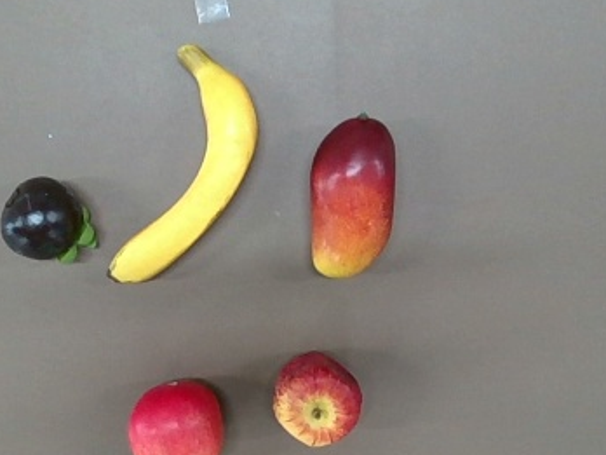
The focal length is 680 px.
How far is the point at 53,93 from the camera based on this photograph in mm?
525

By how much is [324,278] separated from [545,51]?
0.799 ft

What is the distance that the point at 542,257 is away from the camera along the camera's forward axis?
560mm

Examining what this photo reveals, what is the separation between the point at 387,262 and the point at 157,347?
0.674ft

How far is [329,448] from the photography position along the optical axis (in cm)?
58.2

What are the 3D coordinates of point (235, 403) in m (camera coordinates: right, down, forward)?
(-0.058, 0.152, 0.573)

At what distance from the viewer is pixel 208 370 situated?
0.567m

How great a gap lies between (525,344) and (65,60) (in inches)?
17.22

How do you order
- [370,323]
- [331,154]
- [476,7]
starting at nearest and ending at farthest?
[331,154], [476,7], [370,323]

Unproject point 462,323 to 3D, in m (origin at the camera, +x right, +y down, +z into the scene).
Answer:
(0.133, 0.081, 0.567)

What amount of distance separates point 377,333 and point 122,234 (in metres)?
0.226

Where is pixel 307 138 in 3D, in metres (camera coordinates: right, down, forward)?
(0.003, -0.069, 0.538)

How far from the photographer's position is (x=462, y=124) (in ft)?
1.773

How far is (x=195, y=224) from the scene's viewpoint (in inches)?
20.00

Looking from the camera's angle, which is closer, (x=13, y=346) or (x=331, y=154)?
(x=331, y=154)

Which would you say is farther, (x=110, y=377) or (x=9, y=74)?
(x=110, y=377)

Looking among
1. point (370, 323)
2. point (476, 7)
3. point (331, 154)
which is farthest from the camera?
point (370, 323)

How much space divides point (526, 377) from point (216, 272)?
0.914ft

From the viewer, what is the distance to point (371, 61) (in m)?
0.530

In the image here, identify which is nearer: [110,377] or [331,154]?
[331,154]

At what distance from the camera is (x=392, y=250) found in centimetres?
55.5

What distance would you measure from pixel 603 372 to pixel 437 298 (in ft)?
0.524

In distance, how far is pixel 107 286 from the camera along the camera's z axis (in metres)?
0.552
